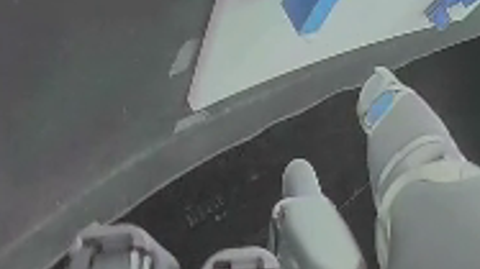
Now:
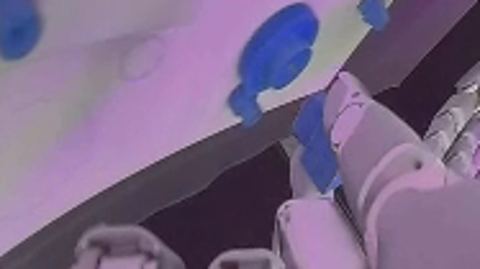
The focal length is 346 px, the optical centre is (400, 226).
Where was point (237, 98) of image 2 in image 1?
[434, 8]
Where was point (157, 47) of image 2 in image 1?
out of view
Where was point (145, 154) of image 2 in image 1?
[369, 34]
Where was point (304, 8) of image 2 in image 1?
out of view
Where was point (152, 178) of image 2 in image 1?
[352, 59]
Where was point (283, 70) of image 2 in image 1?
out of view
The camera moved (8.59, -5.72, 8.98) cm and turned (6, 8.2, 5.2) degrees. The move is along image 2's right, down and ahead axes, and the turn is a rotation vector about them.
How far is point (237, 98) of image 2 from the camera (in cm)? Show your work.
Same point in image 1: (434, 8)
Lens distortion: too large to triangulate
Depth by eye ≈ 21.4 cm
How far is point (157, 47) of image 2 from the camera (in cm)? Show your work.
Same point in image 1: out of view, so can't triangulate
Depth by eye ≈ 12.6 cm
